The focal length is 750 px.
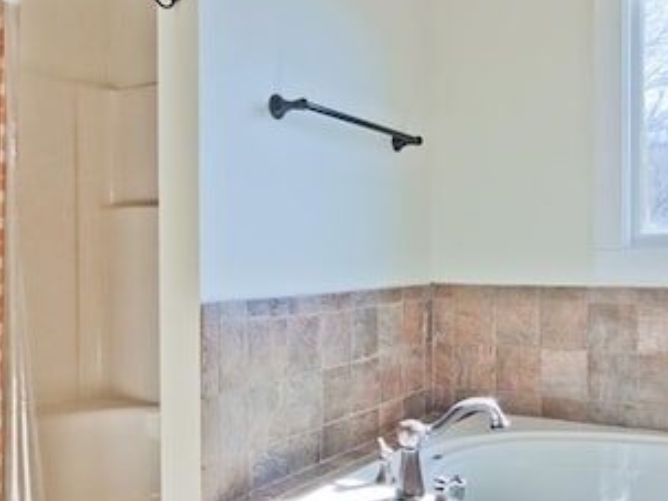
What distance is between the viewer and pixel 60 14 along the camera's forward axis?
282cm

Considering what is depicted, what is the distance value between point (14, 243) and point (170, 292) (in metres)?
0.65

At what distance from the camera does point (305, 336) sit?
194 centimetres

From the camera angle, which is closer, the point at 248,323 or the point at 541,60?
the point at 248,323

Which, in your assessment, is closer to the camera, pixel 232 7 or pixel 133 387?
pixel 232 7

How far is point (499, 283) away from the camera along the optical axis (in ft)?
8.18

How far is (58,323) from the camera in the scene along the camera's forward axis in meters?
2.81

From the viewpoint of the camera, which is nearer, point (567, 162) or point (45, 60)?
point (567, 162)

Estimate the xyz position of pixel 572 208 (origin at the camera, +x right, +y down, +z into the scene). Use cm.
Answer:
(76, -13, 235)

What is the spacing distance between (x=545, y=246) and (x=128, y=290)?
1.50m

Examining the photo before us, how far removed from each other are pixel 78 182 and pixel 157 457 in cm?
107

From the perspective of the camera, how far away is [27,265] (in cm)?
273

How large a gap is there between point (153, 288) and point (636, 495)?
1.71 metres

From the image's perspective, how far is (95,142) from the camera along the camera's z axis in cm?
289

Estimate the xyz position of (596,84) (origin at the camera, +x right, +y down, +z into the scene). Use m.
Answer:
(0.82, -0.51, 2.30)

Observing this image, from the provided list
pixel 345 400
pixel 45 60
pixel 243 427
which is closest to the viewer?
pixel 243 427

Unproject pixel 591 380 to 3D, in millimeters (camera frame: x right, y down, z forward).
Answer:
(816, 411, 2324)

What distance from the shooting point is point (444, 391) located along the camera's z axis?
2.57 meters

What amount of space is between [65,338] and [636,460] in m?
2.01

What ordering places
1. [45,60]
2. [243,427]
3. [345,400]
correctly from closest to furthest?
[243,427]
[345,400]
[45,60]

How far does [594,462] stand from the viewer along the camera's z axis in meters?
2.13

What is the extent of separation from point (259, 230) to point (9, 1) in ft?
3.18

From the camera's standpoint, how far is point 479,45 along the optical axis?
252 centimetres
